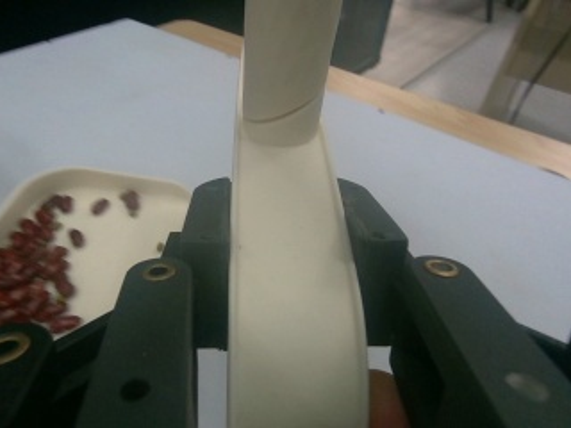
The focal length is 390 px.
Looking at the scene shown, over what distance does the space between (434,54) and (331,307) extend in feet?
8.606

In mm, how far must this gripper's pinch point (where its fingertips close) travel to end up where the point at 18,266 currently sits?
173

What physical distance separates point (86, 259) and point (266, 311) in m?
0.191

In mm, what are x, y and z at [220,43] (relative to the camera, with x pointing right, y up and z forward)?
(-91, 235, 528)

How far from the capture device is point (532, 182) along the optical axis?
1.034 feet

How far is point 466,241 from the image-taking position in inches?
10.34

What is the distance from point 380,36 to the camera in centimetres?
193.5

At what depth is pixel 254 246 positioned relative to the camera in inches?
3.22

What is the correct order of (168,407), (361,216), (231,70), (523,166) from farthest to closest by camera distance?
(231,70)
(523,166)
(361,216)
(168,407)

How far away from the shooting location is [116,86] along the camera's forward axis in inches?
15.25

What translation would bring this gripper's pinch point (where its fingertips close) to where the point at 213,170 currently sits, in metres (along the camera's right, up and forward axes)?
(-0.054, 0.040, 0.184)

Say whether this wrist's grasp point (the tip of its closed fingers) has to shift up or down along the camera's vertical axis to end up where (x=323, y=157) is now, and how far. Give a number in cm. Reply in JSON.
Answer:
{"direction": "up", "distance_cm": 2.1}

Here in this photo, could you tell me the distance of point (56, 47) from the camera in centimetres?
45.1

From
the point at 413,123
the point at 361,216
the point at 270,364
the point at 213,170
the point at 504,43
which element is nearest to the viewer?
the point at 270,364

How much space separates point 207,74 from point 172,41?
0.109 metres

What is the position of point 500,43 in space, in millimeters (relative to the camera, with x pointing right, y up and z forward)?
(1342, 1072, 2559)

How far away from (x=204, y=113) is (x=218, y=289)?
307mm

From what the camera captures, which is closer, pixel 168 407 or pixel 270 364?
pixel 168 407

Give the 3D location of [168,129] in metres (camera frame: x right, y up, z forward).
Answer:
(-0.104, 0.075, 0.335)

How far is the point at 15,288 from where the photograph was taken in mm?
192

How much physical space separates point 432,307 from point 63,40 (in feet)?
1.833

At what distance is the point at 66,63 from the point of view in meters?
0.420

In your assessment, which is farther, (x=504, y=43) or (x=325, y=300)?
(x=504, y=43)

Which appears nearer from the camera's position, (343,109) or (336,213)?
(336,213)

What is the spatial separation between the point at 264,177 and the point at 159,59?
410mm

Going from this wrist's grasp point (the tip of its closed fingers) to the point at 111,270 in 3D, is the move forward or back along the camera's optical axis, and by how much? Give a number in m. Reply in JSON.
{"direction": "forward", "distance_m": 0.107}

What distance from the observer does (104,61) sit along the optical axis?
0.429 meters
